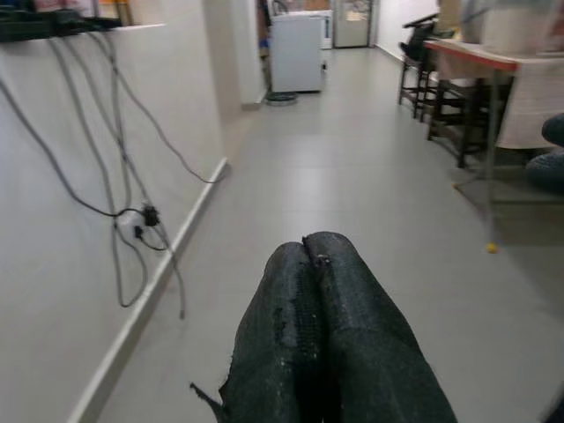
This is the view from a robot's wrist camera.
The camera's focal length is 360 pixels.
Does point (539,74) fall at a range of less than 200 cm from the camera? yes
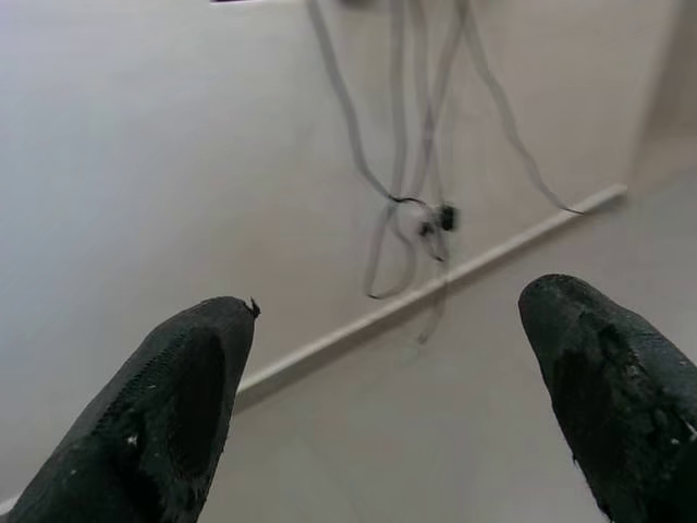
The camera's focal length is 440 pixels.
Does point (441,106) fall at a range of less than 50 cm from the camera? no
